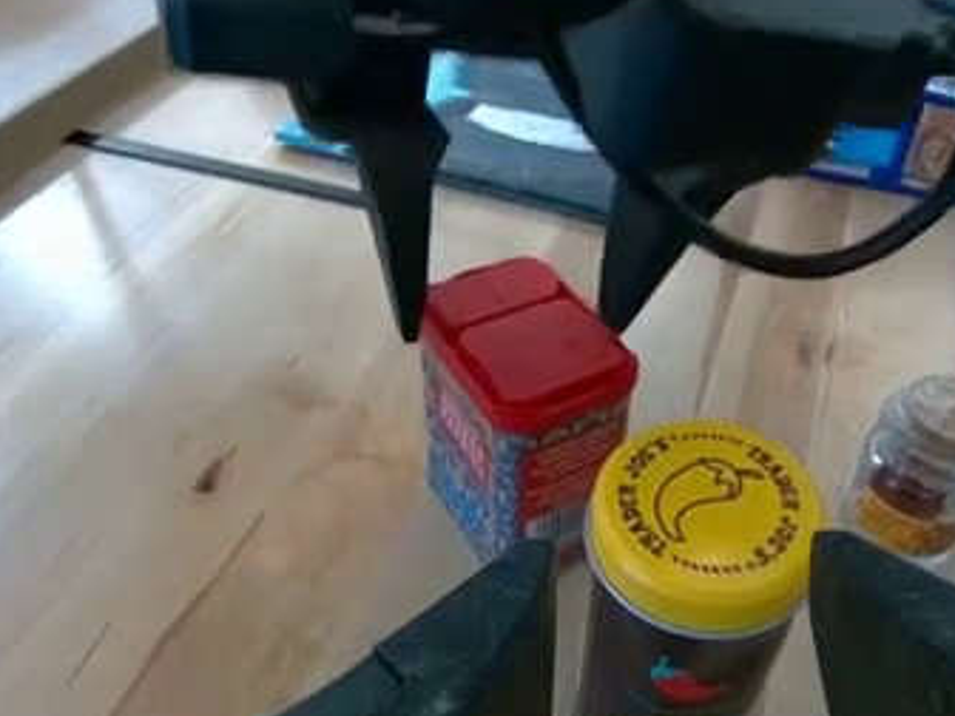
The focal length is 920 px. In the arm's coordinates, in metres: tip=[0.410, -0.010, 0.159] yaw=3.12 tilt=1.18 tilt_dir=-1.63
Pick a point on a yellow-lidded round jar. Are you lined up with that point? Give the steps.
Yellow-lidded round jar: pixel (689, 603)
Going straight down, the gripper lands: below the image
Offset right in the image ≈ 0.013 m
Offset up in the image ≈ 0.038 m
Image right, in the arm's axes = (cos(yaw), sin(yaw)) = (cos(3.12), sin(3.12)) = (-1.000, 0.022)
Image up, in the arm's axes = (-sin(yaw), cos(yaw)) = (-0.022, -1.000)
Move = offset right × image right + offset up × image up = 0.013 × (-1.000, 0.022) + 0.038 × (-0.022, -1.000) = (-0.014, -0.038) m
Goal = tip + move = (0.410, -0.010) + (-0.014, -0.038) = (0.396, -0.048) m
Length of the move = √((-0.014)² + (-0.038)²) = 0.040 m
Lined up (within 0.02 m)? 0.040 ≥ 0.02, so no
